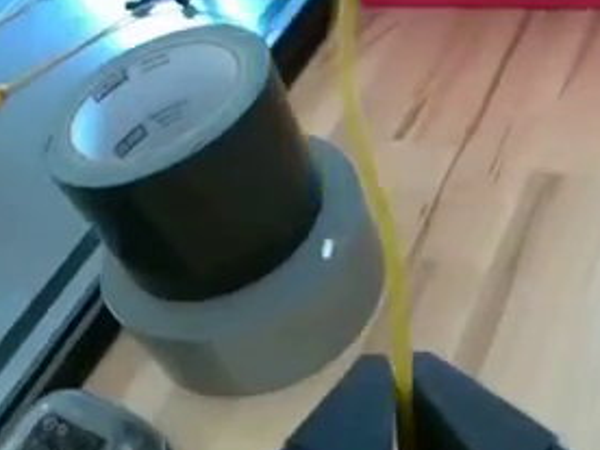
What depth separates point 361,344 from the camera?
33.4 centimetres

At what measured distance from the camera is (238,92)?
0.286 metres

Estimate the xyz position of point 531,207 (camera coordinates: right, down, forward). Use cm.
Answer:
(11.9, -0.9, 36.0)

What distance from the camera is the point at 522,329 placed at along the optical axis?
12.24 inches

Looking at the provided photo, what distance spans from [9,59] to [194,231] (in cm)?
292.1

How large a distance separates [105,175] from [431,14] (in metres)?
0.328

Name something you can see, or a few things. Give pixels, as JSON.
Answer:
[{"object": "thin yellow wire", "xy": [375, 181]}]

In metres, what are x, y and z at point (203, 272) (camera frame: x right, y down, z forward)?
(-0.042, 0.021, 0.305)

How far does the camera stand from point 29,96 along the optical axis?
260.1 cm

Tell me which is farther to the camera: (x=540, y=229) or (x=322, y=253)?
(x=540, y=229)

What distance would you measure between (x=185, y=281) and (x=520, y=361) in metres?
0.150

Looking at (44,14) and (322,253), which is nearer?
(322,253)

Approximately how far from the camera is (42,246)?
1.917 meters

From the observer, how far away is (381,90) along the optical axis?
474mm

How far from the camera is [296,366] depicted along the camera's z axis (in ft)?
1.063

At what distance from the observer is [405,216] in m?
0.385

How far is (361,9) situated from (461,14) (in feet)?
0.278

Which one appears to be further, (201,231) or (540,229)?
(540,229)
